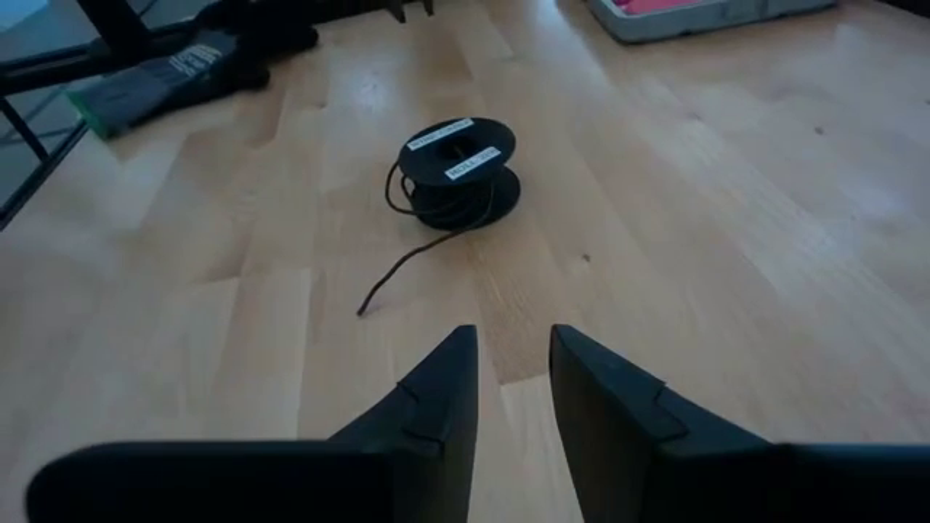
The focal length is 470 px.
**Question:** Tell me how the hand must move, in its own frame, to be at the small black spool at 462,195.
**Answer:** 15 mm to the left; 1 mm up; 155 mm forward

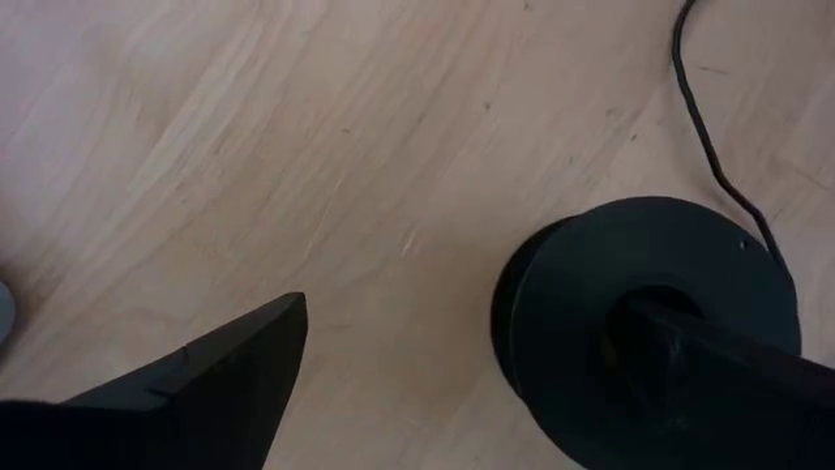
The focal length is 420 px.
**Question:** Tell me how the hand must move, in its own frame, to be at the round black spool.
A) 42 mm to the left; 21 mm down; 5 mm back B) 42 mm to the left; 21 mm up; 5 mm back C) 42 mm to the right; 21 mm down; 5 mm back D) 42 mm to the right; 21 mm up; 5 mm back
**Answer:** D)

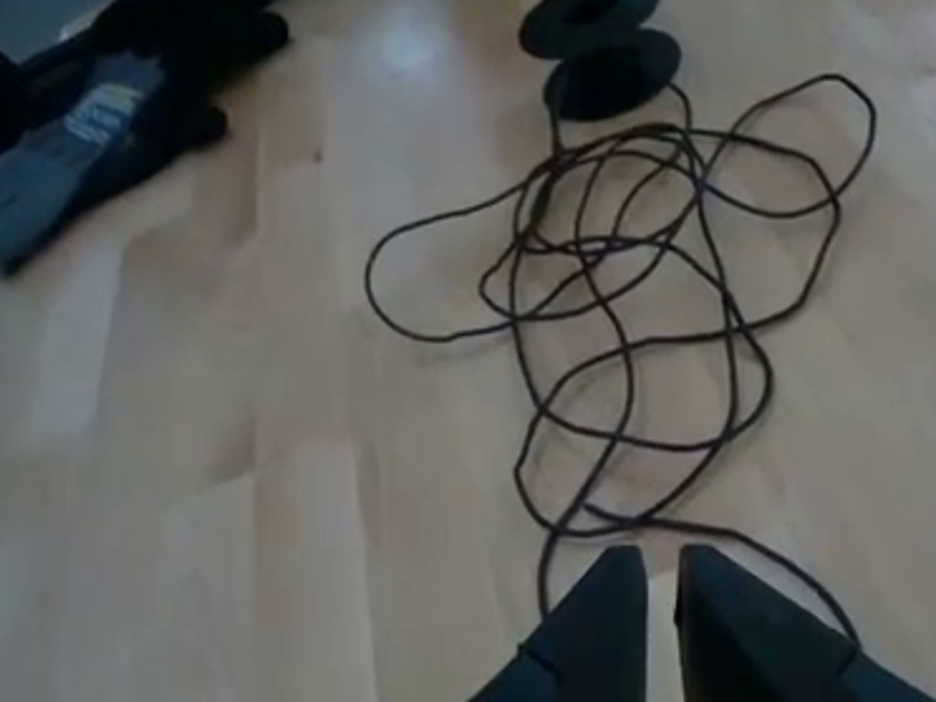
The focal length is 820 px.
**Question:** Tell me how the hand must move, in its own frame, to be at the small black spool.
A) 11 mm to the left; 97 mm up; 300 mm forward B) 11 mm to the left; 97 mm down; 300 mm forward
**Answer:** A)

